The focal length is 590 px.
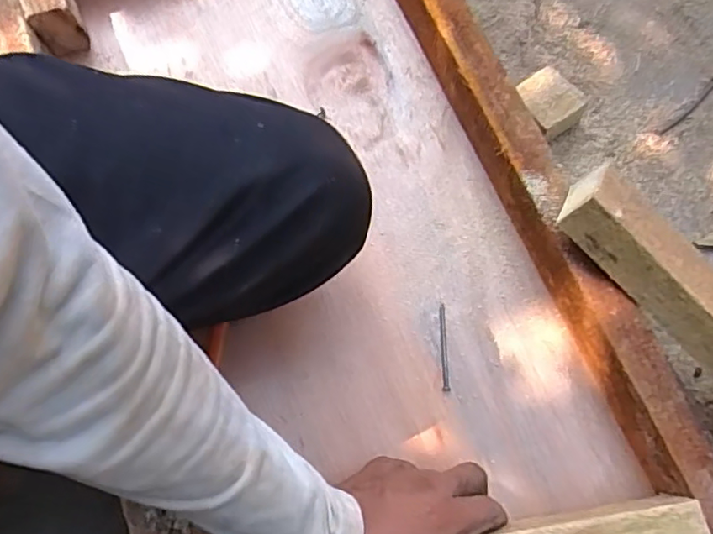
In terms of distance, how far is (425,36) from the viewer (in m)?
0.56

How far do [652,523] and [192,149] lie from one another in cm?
38.4

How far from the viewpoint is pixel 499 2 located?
25.75 inches

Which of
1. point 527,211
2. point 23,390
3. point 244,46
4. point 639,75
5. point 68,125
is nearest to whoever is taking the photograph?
point 23,390

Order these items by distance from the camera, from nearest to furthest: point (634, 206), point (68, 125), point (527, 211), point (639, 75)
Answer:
point (68, 125) → point (634, 206) → point (527, 211) → point (639, 75)

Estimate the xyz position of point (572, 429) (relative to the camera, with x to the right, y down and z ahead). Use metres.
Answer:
(0.176, 0.133, 0.479)

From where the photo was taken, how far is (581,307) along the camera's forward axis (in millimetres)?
461

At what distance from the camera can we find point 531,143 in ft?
1.61

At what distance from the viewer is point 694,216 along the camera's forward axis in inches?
23.31

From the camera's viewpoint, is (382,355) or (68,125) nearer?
(68,125)

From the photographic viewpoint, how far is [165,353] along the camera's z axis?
277mm

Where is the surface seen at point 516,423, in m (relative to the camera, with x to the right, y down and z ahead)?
(0.131, 0.128, 0.479)

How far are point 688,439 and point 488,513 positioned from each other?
0.16m

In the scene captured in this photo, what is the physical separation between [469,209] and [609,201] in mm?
137

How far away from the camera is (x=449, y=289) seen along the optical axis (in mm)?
510

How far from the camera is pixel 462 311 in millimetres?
505

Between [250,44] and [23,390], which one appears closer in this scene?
[23,390]

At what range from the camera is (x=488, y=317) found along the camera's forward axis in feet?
1.65

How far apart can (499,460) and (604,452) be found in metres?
0.09

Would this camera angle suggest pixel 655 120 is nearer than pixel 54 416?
No

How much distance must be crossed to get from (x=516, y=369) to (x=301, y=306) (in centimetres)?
19.0

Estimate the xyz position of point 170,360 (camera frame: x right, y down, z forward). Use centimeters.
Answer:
(-8.9, 4.5, 28.0)

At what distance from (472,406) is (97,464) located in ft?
1.00
